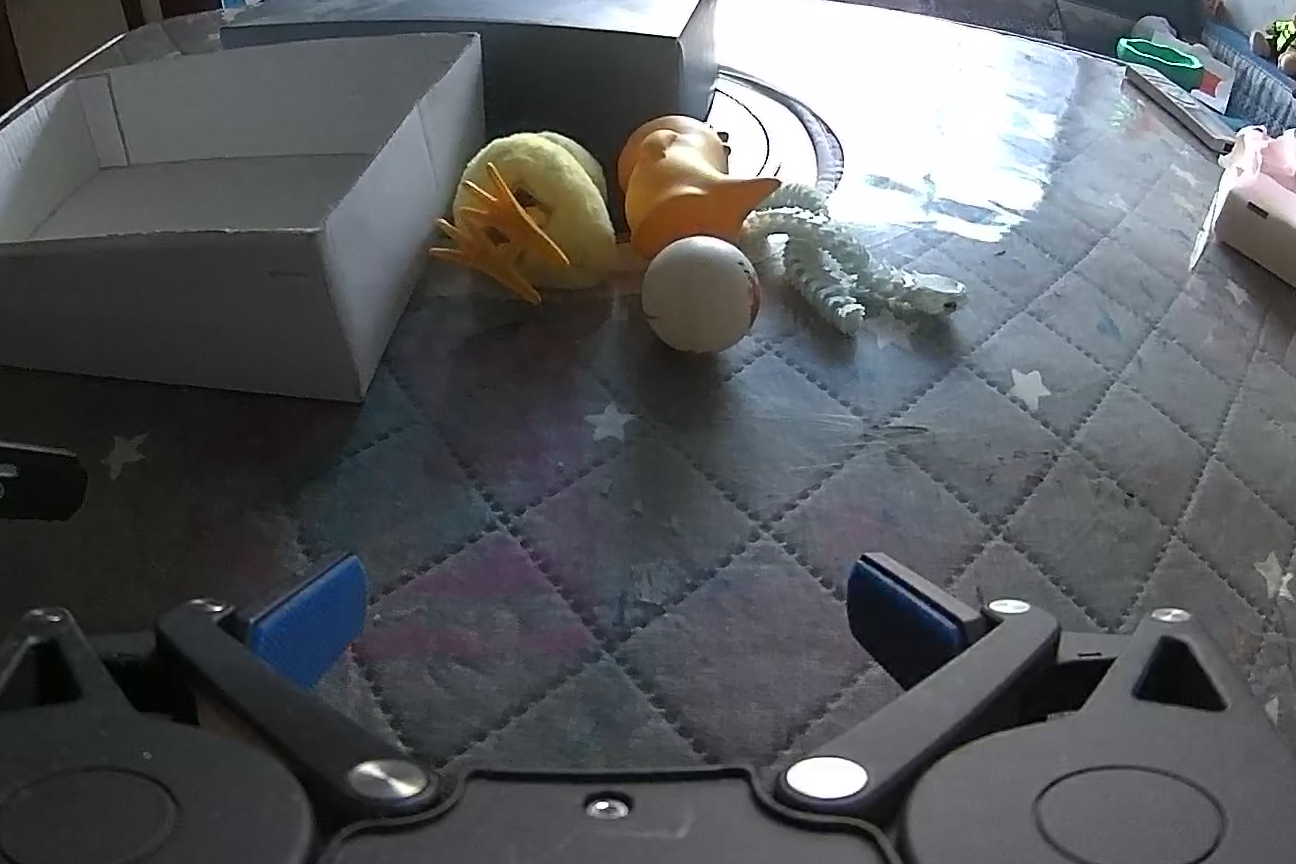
> How wide is the cream ball near column 701, row 295 from the gripper's point of view in m?
The cream ball near column 701, row 295 is roughly 0.039 m across.
> Report the depth value at the orange duck near column 684, row 190. (in m)
The orange duck near column 684, row 190 has a depth from the camera of 0.260 m.
> Estimate the camera's range to the yellow plush toy near column 534, row 210. (in m)
In this image, the depth of the yellow plush toy near column 534, row 210 is roughly 0.257 m.
> How distant is the open white cardboard box near column 149, row 260 from the cream ball near column 701, row 295 in m?
The straight-line distance between the cream ball near column 701, row 295 and the open white cardboard box near column 149, row 260 is 0.179 m.
> Which one's nearer, the open white cardboard box near column 149, row 260 or the pale green knitted toy near column 839, row 275?
Of the pale green knitted toy near column 839, row 275 and the open white cardboard box near column 149, row 260, the one nearer the lens is the open white cardboard box.
